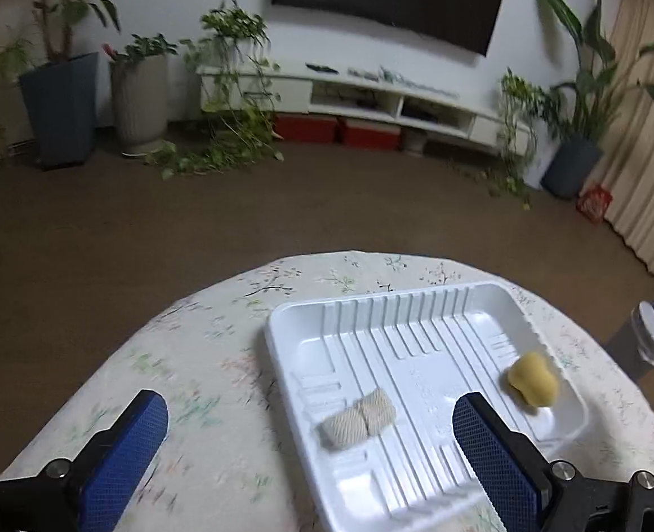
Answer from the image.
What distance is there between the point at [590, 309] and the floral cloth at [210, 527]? 169.7 cm
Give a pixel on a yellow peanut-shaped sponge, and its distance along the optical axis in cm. [533, 379], 26.6 cm
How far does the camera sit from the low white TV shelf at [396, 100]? 170.4 cm
